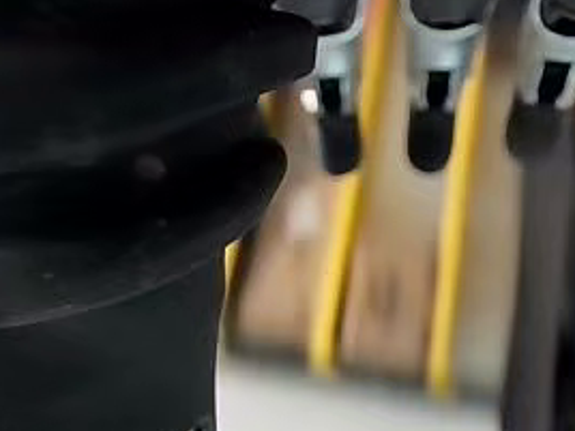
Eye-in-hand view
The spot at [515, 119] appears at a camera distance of 15.3 cm.
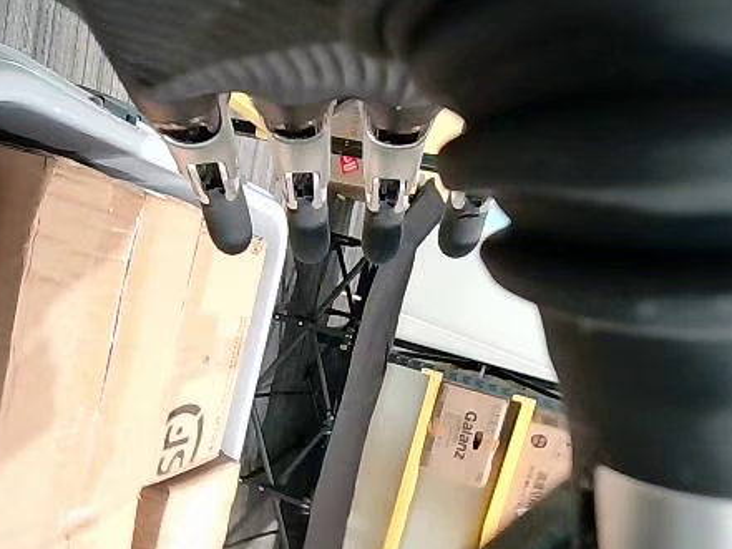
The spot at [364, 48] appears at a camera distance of 7.5 cm.
